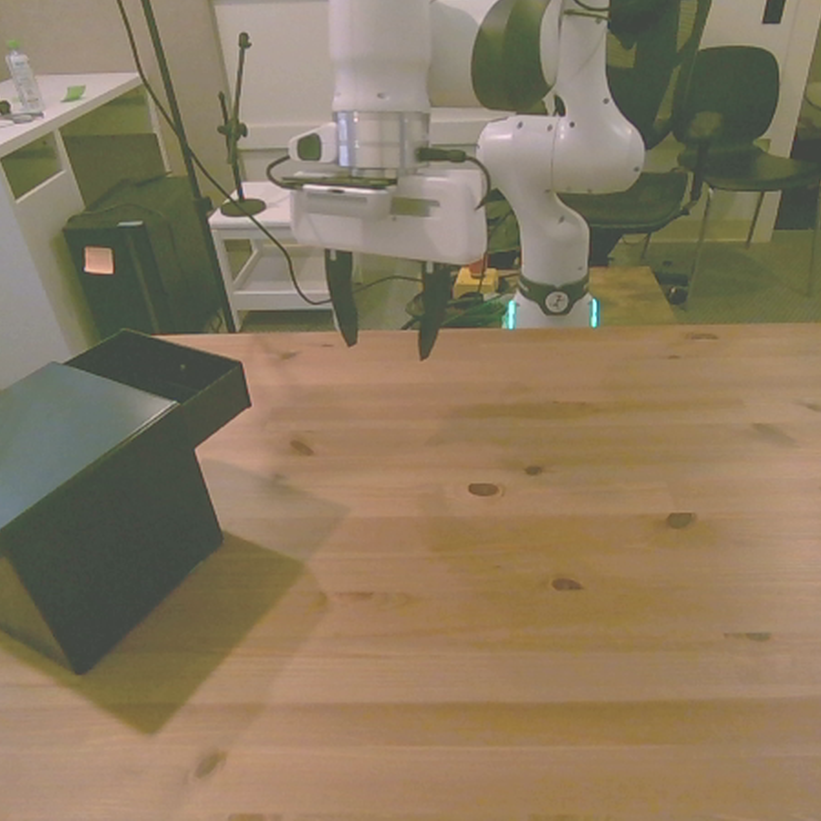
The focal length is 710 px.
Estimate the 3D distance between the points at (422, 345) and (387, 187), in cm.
14.8
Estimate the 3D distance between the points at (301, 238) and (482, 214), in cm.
18.8
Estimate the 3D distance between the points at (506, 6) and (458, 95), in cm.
8.3
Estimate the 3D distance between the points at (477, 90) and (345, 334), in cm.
26.1
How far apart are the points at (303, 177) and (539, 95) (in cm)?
22.7
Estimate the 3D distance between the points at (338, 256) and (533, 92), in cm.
23.4
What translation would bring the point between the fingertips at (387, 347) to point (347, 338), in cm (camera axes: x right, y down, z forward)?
-4.1, -1.0, 0.7
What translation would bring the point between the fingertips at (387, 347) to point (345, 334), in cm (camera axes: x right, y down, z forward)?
-4.3, -1.3, 0.6
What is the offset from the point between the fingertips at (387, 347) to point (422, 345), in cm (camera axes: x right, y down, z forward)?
3.6, 0.0, -3.5
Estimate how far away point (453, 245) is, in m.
0.613
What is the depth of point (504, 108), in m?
0.643
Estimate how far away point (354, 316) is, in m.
0.717
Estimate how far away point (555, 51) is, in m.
0.622
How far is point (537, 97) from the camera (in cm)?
63.7
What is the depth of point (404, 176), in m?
0.616
